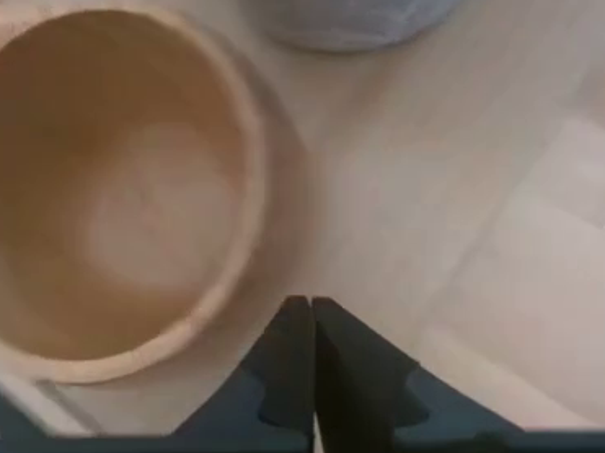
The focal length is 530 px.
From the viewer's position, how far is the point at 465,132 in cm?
16.2

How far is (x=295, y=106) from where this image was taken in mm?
172

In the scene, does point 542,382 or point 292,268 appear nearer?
point 292,268

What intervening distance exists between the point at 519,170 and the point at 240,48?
97 millimetres

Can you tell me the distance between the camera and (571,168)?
0.30 meters

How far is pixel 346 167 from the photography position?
0.546 ft

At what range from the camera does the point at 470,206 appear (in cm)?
15.9

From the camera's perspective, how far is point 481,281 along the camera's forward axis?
30.1cm

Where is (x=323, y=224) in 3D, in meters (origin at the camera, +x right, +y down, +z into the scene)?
(0.006, -0.001, 0.165)

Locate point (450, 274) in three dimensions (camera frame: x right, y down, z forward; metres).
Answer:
(0.043, 0.014, 0.157)

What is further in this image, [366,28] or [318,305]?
[366,28]

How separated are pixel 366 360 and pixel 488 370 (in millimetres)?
243

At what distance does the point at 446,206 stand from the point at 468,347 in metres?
0.16

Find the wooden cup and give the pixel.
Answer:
[87, 220]

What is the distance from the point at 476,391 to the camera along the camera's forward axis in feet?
0.96

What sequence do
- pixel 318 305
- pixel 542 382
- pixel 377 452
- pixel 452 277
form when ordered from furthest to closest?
pixel 542 382, pixel 452 277, pixel 318 305, pixel 377 452

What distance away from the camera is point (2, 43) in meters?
0.12
